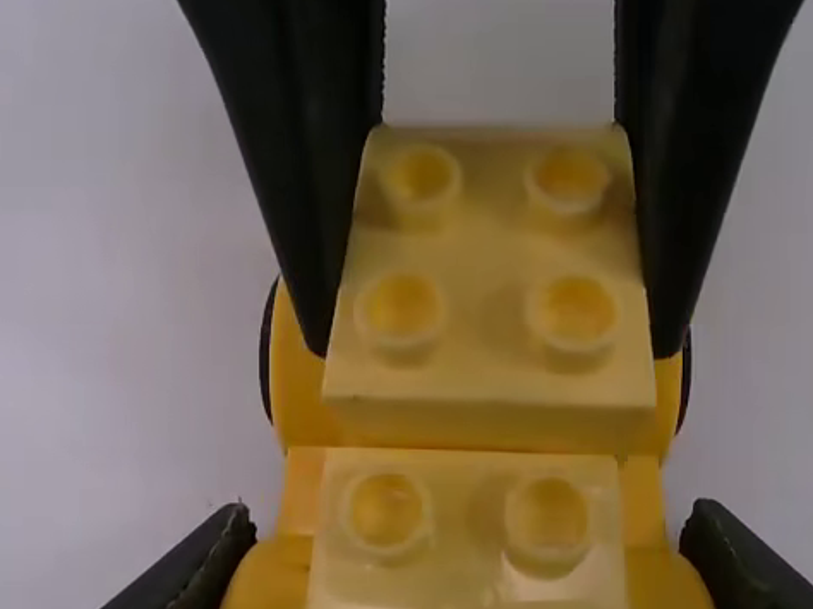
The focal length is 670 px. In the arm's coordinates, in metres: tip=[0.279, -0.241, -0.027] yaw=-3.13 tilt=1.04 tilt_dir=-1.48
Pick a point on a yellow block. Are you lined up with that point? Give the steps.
Yellow block: pixel (491, 323)
Spot straight below the gripper: (453, 546)
Error right in the picture: about 0.009 m
Error up in the picture: about 0.013 m
Picture right, in the arm's axes = (cos(yaw), sin(yaw)) = (cos(-3.13), sin(-3.13)) = (-1.000, -0.012)
Picture up, in the arm's axes = (-sin(yaw), cos(yaw)) = (0.012, -1.000)
Move = error right * picture right + error up * picture up = 0.009 * (-1.000, -0.012) + 0.013 * (0.012, -1.000) = (-0.009, -0.013) m
New position = tip + move = (0.279, -0.241) + (-0.009, -0.013) = (0.270, -0.254) m
Length of the move = sqrt((-0.009)^2 + (-0.013)^2) = 0.016 m
Lined up (within 0.02 m)? 0.016 < 0.02, so yes
